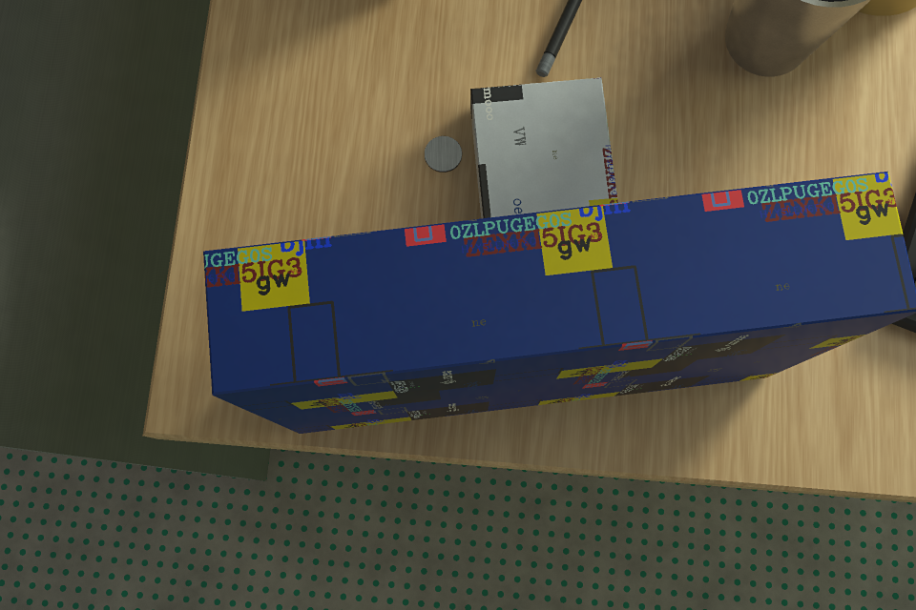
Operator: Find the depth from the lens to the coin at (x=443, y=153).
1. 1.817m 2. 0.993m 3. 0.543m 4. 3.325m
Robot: 3
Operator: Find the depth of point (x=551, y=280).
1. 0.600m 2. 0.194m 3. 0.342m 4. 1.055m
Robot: 3
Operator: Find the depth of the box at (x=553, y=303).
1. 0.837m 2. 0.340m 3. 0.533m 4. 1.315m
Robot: 2
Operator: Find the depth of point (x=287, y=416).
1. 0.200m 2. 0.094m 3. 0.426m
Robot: 3
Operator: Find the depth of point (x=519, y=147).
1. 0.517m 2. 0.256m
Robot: 1
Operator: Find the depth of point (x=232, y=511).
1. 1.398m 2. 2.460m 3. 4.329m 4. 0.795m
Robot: 1
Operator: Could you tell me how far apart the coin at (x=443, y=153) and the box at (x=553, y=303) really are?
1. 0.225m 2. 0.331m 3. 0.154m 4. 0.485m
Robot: 1
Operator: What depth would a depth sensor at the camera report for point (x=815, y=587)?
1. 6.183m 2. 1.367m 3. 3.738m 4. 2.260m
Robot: 2
